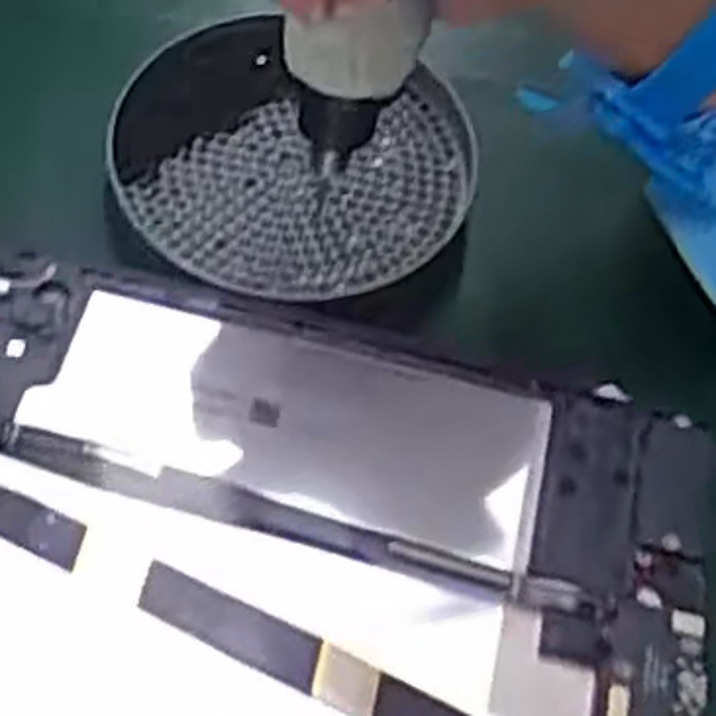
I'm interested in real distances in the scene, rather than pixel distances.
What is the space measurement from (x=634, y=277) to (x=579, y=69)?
90 millimetres

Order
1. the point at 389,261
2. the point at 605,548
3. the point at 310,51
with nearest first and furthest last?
the point at 310,51 < the point at 605,548 < the point at 389,261

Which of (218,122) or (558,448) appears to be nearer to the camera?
(558,448)

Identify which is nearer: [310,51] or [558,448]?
[310,51]

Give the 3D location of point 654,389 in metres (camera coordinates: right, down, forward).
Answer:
(0.083, 0.009, 0.370)

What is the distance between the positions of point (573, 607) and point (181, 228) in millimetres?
163

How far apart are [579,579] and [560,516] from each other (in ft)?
0.056

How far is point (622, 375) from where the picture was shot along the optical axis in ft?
1.229

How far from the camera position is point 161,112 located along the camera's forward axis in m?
0.406

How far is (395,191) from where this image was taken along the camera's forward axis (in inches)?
16.01

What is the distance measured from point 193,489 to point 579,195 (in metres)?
0.184

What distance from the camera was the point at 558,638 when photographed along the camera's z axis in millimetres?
320

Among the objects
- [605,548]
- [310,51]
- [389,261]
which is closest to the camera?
[310,51]

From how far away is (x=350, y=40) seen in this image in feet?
0.971

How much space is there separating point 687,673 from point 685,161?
0.449ft

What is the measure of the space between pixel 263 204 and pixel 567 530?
14.2cm

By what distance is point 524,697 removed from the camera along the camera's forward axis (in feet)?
1.029

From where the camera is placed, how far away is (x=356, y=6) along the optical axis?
28.9 centimetres

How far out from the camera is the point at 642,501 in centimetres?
34.0

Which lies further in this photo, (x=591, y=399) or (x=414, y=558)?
(x=591, y=399)

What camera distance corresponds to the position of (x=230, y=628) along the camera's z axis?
0.311m

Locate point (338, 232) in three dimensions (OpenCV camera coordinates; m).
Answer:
(-0.006, -0.039, 0.397)

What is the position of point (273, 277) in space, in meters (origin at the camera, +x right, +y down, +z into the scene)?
(-0.026, -0.025, 0.386)
